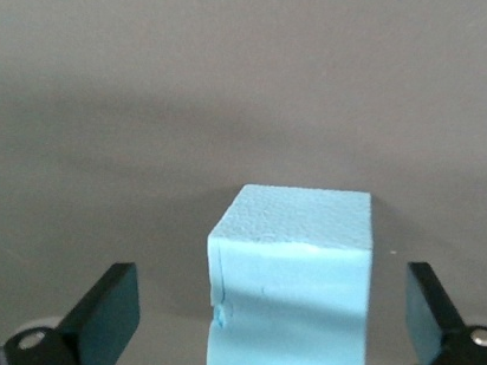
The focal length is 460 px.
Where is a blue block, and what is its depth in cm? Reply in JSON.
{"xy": [287, 248], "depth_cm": 15.1}
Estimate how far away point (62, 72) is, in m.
0.216
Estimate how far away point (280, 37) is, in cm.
20.2
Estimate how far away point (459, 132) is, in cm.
20.1
